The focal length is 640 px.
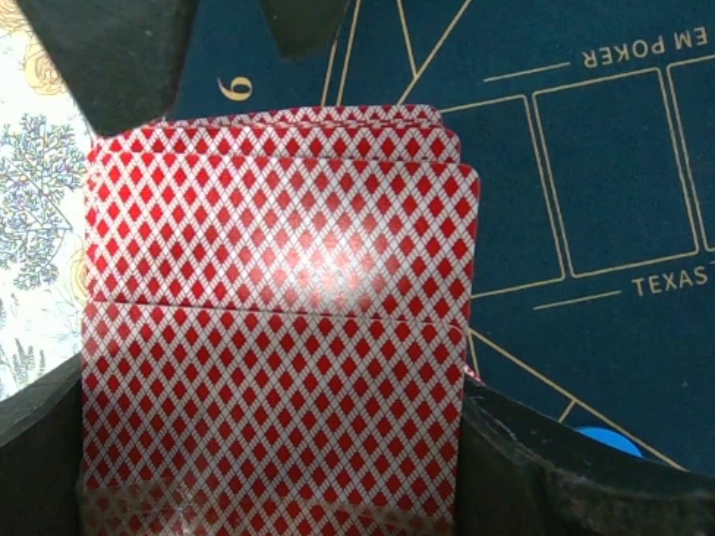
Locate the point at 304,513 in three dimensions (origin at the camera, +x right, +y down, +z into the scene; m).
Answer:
(-0.009, 0.040, 0.102)

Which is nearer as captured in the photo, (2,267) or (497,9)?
(2,267)

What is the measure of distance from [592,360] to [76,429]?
0.263 m

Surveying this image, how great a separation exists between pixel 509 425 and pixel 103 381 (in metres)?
0.065

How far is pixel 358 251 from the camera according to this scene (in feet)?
0.337

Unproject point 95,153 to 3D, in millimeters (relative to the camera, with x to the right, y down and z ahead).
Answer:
(-45, -20, 105)

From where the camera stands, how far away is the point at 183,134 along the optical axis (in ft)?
0.343

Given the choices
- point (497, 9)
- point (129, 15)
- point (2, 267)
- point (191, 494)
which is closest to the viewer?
point (129, 15)

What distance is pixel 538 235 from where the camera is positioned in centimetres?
31.2

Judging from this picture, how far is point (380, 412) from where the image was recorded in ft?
0.336

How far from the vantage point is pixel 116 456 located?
0.334 ft

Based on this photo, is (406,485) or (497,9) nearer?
(406,485)

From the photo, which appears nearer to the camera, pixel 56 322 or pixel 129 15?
pixel 129 15

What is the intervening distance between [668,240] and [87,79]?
0.982 feet

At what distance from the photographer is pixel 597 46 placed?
317 mm

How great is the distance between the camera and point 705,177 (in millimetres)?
321

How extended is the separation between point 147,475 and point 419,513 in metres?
0.045

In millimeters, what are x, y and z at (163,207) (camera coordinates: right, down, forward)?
(-33, -10, 103)

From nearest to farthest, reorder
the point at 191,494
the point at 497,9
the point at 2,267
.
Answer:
the point at 191,494 → the point at 2,267 → the point at 497,9

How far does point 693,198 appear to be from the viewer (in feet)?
1.049

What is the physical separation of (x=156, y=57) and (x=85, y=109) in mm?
13

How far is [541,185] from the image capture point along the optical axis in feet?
1.025

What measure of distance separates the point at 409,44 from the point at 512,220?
0.096 meters
